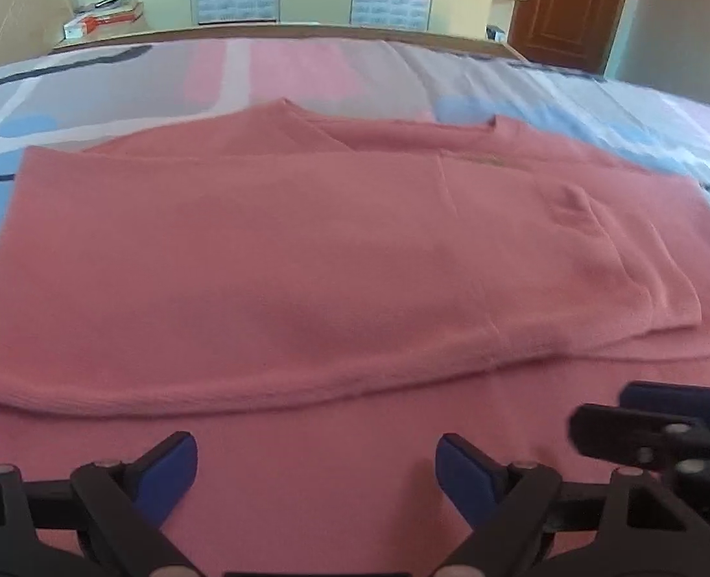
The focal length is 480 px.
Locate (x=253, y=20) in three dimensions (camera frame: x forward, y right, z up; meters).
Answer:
(2.092, -0.474, 1.344)

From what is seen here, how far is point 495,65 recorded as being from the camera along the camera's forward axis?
483mm

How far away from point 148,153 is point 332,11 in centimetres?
225.6

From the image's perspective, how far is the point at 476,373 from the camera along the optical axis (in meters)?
0.19

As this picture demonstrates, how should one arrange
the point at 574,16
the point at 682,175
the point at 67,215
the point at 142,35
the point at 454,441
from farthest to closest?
the point at 574,16
the point at 142,35
the point at 682,175
the point at 67,215
the point at 454,441

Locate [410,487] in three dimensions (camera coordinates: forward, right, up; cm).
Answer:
(15.7, 2.0, -6.8)

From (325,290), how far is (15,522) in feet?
0.52

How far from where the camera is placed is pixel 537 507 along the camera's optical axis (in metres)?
0.08

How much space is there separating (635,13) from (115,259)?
3.76 m

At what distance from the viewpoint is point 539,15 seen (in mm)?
2646

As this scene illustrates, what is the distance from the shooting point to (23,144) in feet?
1.00

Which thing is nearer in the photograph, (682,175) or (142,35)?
(682,175)

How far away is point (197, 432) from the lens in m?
0.16

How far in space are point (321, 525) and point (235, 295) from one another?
0.10 metres

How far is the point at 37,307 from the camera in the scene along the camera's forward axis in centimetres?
18.5

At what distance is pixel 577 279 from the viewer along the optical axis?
22.9 cm

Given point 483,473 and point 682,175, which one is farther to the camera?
point 682,175

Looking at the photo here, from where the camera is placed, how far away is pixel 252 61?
43.0 centimetres

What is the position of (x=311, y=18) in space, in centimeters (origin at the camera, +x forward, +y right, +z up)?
(213.8, -19.3, 136.0)

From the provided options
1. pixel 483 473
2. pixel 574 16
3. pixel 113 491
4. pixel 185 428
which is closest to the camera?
pixel 113 491

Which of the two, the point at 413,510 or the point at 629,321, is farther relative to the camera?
the point at 629,321

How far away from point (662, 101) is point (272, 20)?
6.857ft

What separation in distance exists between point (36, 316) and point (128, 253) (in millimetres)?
55
